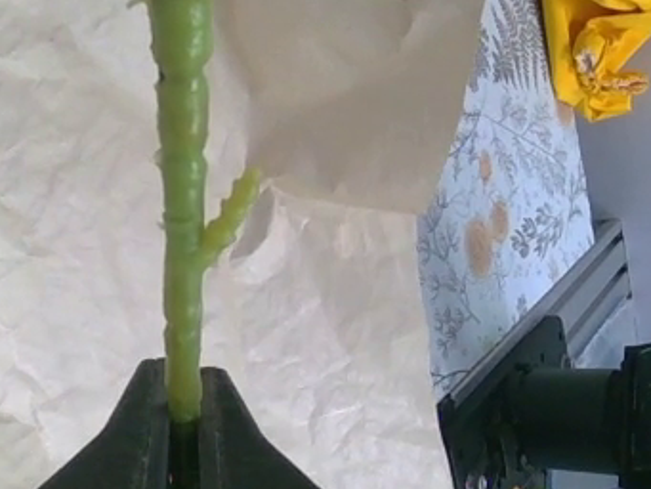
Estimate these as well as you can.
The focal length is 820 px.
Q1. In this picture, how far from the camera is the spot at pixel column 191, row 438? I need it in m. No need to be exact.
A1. It's roughly 0.11 metres from the lens.

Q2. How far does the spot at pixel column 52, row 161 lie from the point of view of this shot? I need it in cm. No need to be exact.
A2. It's about 25 centimetres away.

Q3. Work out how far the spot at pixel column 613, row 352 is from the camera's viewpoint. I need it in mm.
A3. It's 731 millimetres away.

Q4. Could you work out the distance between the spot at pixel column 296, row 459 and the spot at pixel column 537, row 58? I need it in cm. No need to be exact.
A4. About 42 centimetres apart.

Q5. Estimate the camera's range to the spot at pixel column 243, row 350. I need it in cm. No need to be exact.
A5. 32 centimetres or so.

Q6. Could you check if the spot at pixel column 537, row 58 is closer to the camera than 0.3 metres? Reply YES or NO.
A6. NO

